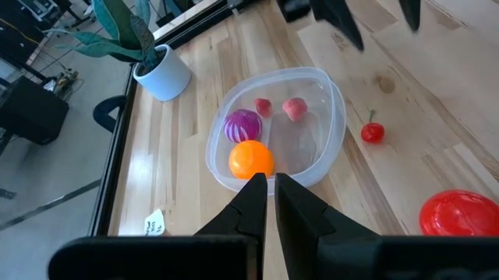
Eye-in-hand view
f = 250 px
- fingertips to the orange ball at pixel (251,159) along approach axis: 173 mm.
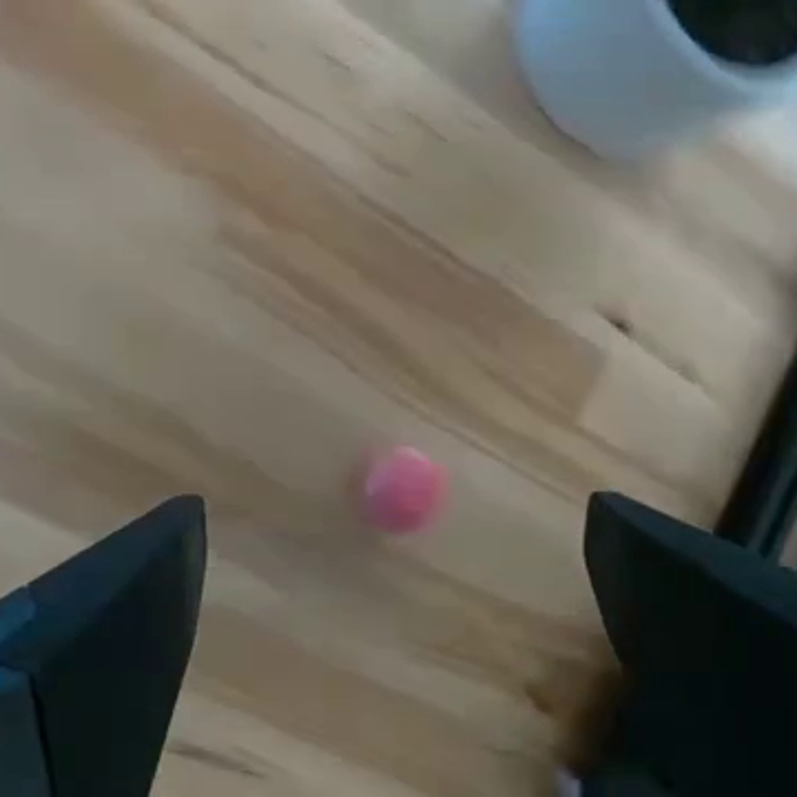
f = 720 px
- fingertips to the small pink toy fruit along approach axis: 160 mm.
